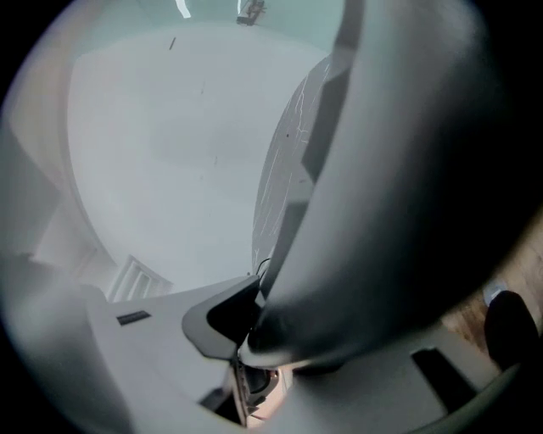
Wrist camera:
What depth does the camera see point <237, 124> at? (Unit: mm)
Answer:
roughly 574 mm
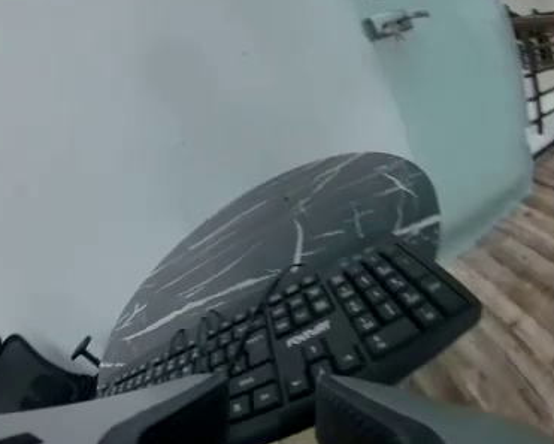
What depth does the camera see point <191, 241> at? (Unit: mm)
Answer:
roughly 719 mm
